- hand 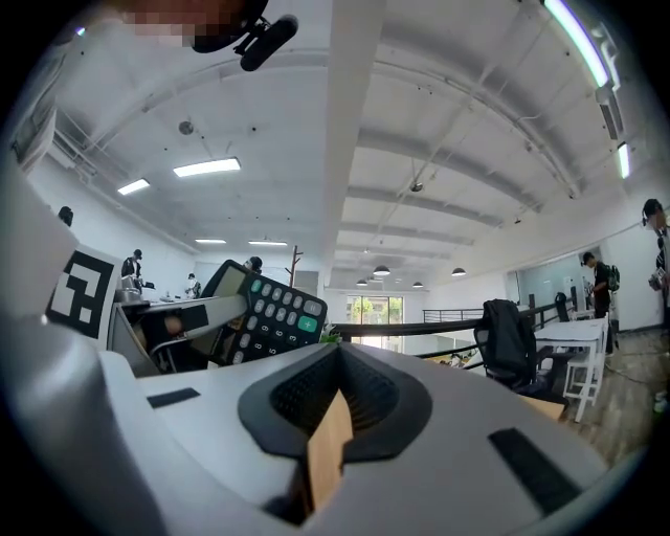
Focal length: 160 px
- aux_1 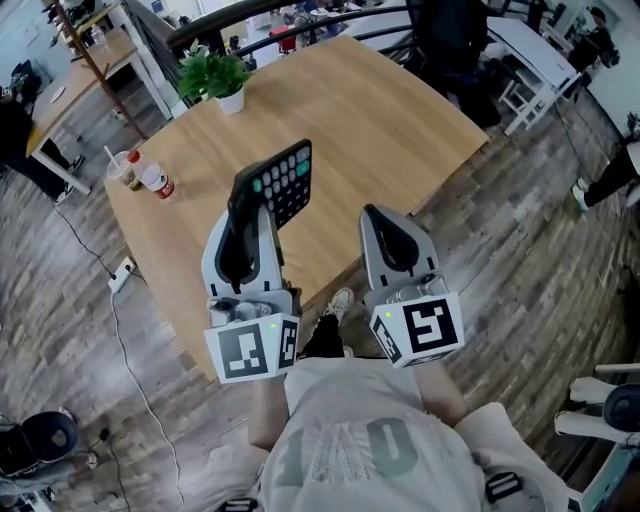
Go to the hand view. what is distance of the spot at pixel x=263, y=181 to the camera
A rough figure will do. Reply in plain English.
The spot at pixel x=263, y=181 sits about 3.3 m away.
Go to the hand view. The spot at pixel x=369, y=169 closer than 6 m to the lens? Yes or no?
Yes
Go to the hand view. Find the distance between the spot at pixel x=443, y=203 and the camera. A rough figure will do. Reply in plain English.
Around 3.7 m.
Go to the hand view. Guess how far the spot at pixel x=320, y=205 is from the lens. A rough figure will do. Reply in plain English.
4.2 m from the camera.
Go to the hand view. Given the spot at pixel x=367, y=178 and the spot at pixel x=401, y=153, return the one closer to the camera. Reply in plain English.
The closer one is the spot at pixel x=401, y=153.
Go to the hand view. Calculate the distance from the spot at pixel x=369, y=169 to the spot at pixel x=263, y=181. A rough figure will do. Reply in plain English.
About 2.4 m.
